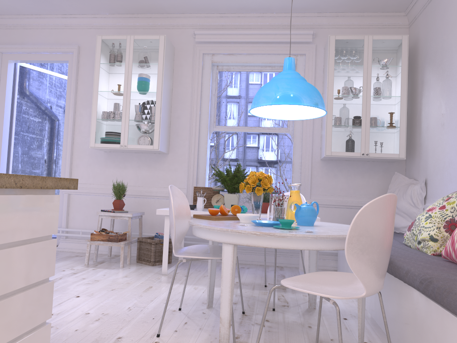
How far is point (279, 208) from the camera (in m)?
2.668
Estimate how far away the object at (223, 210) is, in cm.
274.8
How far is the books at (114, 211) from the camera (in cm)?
435.8
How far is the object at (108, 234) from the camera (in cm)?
410.0
